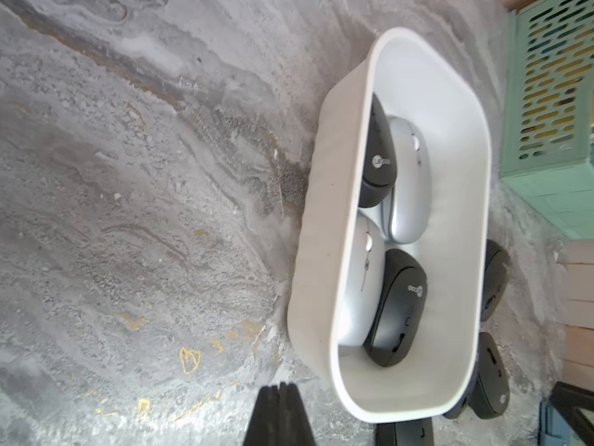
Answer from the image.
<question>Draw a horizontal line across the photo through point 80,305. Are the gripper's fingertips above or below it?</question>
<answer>below</answer>
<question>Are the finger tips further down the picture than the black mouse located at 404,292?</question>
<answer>yes</answer>
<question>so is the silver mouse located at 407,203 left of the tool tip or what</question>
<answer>no</answer>
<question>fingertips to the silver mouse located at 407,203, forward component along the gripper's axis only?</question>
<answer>17.2 cm</answer>
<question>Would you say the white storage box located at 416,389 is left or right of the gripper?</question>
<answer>right</answer>
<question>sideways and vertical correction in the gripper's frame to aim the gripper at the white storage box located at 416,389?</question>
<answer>10.7 cm to the right and 11.1 cm down</answer>
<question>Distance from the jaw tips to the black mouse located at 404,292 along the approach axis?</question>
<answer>12.8 cm</answer>
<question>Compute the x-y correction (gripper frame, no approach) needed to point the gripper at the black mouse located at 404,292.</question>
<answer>10.6 cm to the right and 6.0 cm down</answer>
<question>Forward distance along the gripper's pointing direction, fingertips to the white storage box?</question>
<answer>8.2 cm</answer>
